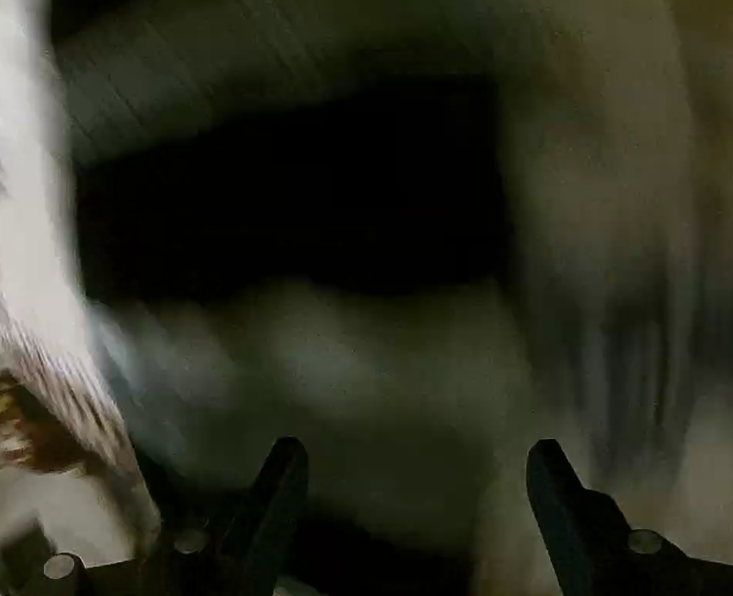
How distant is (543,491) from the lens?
99 mm

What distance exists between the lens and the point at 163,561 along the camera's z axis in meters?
0.072

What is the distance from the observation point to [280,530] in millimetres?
96

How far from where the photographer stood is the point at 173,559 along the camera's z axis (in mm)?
72

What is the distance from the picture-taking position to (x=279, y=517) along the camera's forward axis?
96 millimetres

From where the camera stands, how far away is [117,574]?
7.4 centimetres

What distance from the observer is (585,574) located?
66mm
